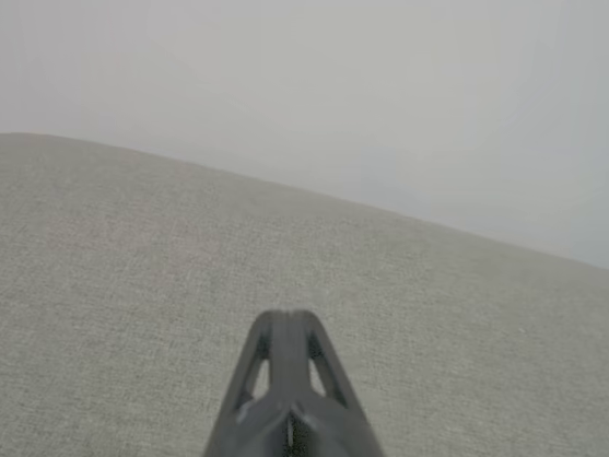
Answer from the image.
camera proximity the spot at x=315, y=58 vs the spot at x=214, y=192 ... The spot at x=214, y=192.
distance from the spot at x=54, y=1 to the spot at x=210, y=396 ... 19 inches.
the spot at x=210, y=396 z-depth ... 10 inches.
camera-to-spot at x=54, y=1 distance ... 22 inches.
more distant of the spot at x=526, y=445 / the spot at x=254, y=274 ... The spot at x=254, y=274.
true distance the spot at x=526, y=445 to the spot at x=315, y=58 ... 18 inches.
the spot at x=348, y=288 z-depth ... 14 inches.
